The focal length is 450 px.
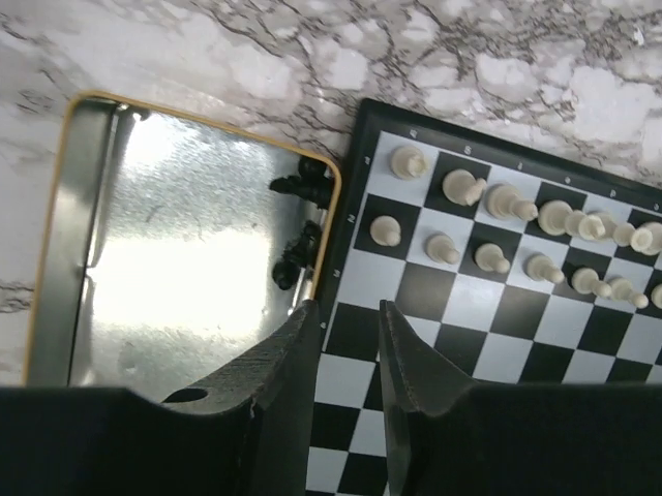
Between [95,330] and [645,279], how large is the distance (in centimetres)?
32.8

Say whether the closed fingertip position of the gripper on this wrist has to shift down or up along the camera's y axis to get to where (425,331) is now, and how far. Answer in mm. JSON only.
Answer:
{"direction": "down", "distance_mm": 29}

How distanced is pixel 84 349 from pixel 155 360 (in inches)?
1.47

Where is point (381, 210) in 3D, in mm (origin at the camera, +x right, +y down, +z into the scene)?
(28, -20, 241)

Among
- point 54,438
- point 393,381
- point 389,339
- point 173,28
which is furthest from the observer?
point 173,28

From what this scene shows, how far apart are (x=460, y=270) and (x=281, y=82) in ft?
0.47

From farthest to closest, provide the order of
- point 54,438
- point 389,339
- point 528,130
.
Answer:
point 528,130, point 389,339, point 54,438

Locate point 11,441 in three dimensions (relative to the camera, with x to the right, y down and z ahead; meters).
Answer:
(-0.022, 0.014, 0.033)

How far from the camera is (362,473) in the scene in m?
0.28

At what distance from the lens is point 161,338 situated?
26.4 cm

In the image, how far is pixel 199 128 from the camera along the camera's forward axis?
9.38 inches

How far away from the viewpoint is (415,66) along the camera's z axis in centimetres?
24.0

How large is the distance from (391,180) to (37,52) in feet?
0.60

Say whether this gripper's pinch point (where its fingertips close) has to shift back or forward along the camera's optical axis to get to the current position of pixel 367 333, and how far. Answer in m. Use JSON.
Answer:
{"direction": "forward", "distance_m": 0.110}

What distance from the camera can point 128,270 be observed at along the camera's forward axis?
25.3 centimetres

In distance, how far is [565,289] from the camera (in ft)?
0.85

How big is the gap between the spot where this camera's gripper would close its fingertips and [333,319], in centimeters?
10.8

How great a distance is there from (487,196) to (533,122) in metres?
0.06

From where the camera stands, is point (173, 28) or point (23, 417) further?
point (173, 28)

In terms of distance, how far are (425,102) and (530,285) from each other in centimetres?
12.3

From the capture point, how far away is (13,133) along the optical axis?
0.23m

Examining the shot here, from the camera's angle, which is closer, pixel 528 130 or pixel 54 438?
pixel 54 438

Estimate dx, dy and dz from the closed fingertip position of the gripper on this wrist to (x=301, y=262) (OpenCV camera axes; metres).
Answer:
(-0.022, -0.012, 0.101)

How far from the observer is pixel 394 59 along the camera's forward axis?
0.24 metres

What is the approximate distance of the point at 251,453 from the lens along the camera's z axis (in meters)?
0.06

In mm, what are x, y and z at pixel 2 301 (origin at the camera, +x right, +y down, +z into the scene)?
(-176, 29, 256)
